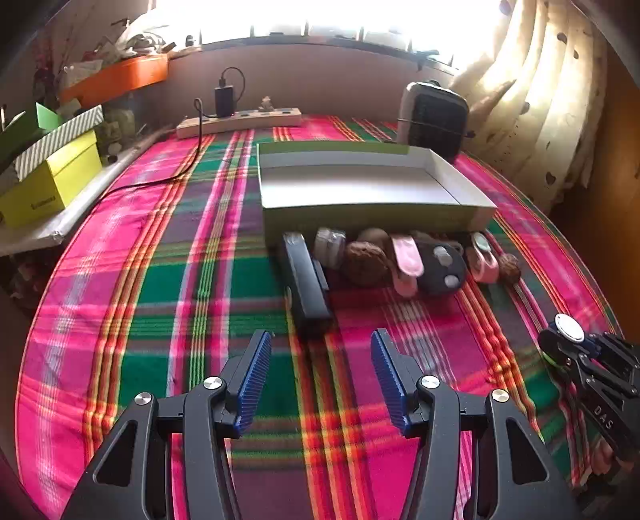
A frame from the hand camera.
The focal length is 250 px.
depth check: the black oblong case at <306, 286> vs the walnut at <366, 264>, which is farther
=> As for the black oblong case at <306, 286> and the walnut at <366, 264>, the farther away is the walnut.
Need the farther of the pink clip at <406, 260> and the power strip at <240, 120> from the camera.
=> Between the pink clip at <406, 260> and the power strip at <240, 120>, the more distant from the lens is the power strip.
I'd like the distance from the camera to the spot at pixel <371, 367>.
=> The spot at pixel <371, 367> sits 13.2 cm from the camera.
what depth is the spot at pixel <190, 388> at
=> The spot at pixel <190, 388> appears at a camera distance of 11.2 cm.
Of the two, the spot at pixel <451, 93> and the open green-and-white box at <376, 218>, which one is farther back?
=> Measured from the camera, the farther of the spot at pixel <451, 93> and the open green-and-white box at <376, 218> is the spot at pixel <451, 93>.
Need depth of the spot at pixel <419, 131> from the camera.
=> The estimated depth of the spot at pixel <419, 131> from the camera is 32.3 cm.
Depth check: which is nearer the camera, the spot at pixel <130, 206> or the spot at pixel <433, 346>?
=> Measured from the camera, the closer of the spot at pixel <130, 206> and the spot at pixel <433, 346> is the spot at pixel <433, 346>.
